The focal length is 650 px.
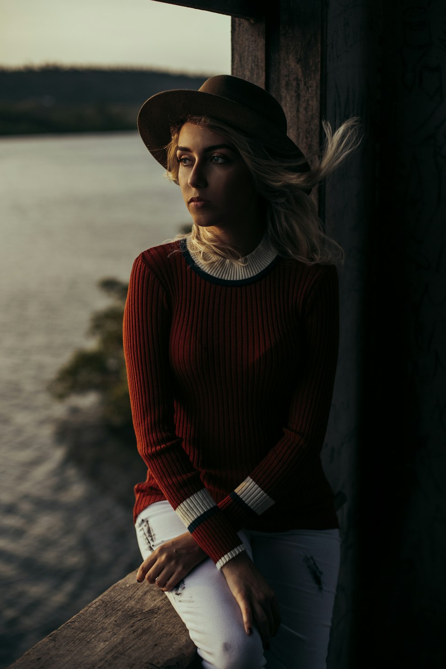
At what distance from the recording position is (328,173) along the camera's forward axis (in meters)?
1.50

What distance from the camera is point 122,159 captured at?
40.2 m

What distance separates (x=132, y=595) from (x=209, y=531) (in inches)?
12.5

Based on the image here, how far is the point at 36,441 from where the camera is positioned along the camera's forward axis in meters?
20.4

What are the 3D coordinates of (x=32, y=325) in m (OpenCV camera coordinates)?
(-7.98, -0.36, 27.01)

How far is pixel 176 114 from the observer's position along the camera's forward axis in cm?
143

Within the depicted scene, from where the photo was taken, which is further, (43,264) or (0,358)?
(43,264)

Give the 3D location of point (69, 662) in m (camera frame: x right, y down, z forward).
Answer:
(-0.30, 0.65, 1.27)

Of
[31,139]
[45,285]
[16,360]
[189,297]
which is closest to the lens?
[189,297]

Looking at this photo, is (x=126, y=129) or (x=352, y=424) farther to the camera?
(x=126, y=129)

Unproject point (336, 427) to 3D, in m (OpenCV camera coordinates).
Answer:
(0.36, 0.29, 2.03)

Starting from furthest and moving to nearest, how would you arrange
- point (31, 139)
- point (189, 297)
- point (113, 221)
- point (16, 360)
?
point (113, 221), point (16, 360), point (31, 139), point (189, 297)

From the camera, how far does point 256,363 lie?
56.1 inches

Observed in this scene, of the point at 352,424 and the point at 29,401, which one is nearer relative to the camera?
the point at 352,424

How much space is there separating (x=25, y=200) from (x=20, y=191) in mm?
916

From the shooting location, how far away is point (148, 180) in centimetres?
3961

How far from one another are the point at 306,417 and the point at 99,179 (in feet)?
133

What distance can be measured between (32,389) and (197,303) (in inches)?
908

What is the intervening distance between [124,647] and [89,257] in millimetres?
31563

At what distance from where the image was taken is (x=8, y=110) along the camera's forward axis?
16.0 metres

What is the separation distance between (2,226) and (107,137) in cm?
1988

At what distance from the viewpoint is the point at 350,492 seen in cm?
220

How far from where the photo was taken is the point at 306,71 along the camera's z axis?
1.74 m
